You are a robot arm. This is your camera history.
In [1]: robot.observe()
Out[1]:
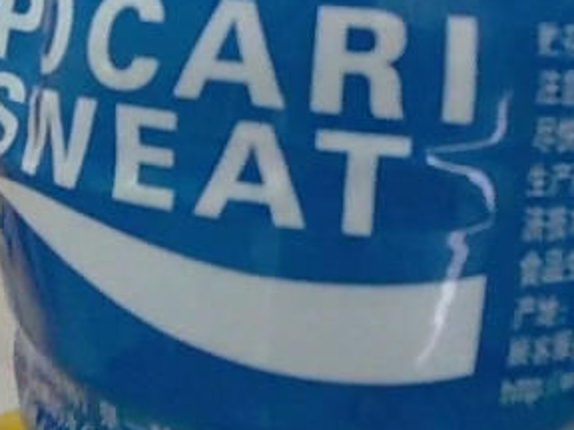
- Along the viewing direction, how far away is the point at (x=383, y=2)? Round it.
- Depth: 0.05 m.
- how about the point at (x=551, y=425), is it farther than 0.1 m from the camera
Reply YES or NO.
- NO
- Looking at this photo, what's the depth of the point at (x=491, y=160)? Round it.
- 0.05 m or so.
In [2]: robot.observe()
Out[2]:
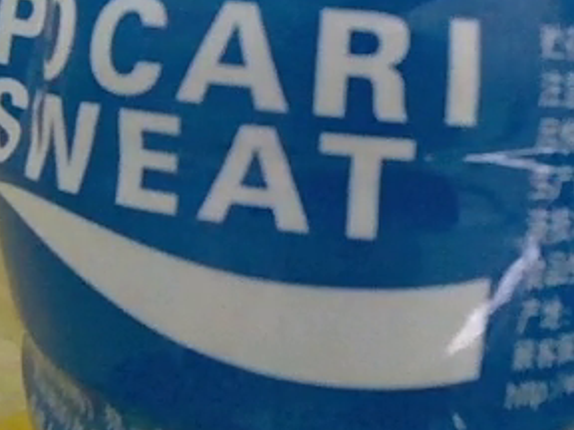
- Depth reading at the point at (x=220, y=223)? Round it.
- The depth is 0.05 m.
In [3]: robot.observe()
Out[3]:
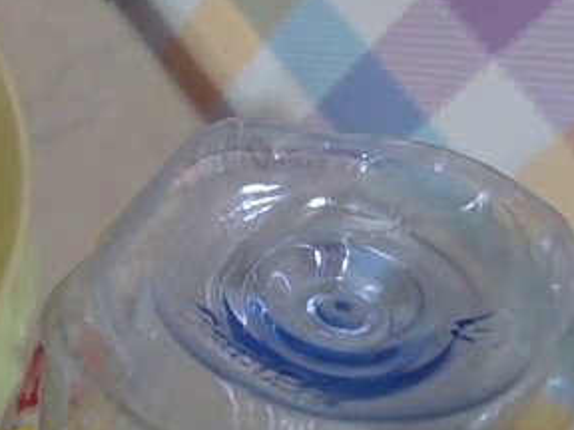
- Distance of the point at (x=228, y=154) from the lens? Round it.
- About 0.10 m.
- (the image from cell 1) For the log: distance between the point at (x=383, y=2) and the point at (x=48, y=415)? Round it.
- 0.04 m
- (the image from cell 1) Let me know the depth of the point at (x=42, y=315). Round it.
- 0.06 m from the camera.
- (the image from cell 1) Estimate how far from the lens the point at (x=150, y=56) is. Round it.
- The camera is 0.05 m from the point at (x=150, y=56).
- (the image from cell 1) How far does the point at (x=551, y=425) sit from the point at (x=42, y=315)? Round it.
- Just about 0.04 m.
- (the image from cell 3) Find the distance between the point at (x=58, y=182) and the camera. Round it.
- The point at (x=58, y=182) sits about 0.65 m away.
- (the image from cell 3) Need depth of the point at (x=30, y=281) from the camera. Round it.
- Close to 0.25 m.
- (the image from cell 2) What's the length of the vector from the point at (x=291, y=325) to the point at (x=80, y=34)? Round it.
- Roughly 0.02 m.
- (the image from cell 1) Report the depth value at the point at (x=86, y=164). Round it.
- Maybe 0.06 m.
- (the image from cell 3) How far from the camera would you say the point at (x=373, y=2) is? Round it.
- About 0.72 m from the camera.
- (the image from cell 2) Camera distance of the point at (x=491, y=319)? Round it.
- Roughly 0.05 m.
